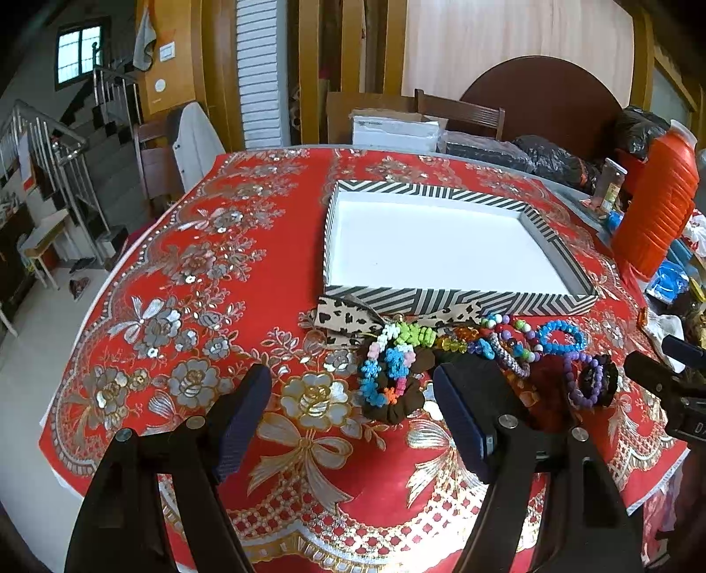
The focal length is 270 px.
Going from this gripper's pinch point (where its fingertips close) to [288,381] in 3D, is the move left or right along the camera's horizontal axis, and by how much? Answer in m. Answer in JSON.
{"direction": "left", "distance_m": 0.051}

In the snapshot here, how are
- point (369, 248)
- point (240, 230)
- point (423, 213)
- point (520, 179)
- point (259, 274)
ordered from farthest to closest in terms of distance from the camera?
point (520, 179), point (423, 213), point (240, 230), point (369, 248), point (259, 274)

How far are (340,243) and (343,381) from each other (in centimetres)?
17.6

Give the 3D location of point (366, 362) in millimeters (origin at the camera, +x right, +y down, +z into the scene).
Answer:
(9, 44, 178)

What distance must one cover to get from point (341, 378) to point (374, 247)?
6.76 inches

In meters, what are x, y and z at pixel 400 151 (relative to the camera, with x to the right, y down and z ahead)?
(0.120, -0.372, 0.618)

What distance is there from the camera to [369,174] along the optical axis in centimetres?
49.6

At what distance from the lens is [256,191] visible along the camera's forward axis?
0.44 m

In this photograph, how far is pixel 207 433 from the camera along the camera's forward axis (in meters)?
0.07

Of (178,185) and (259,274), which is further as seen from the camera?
(178,185)

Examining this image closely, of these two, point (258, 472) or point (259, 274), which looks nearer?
point (258, 472)

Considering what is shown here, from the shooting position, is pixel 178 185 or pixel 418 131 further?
pixel 178 185

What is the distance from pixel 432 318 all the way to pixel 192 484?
210 millimetres

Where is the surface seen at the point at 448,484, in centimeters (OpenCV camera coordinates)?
(6.6, 13.1, 14.8)

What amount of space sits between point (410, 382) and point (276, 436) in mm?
105

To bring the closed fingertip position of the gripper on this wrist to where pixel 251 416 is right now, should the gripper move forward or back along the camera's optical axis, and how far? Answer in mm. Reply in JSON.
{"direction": "back", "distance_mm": 46}

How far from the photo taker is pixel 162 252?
31.7 centimetres

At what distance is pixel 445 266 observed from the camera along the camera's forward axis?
0.30 meters

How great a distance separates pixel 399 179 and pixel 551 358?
16.26 inches

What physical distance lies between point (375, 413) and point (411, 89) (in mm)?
1293

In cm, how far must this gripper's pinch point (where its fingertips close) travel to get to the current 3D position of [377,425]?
7.9

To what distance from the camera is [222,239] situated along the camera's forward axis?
13.15 inches

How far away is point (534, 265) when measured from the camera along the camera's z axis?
1.043ft

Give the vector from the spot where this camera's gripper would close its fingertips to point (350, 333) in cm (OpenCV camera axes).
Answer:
(-0.2, -0.5, 8.4)

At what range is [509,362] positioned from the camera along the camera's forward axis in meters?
0.18

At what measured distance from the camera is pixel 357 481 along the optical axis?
5.95 inches

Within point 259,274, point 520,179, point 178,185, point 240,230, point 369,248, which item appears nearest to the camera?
point 259,274
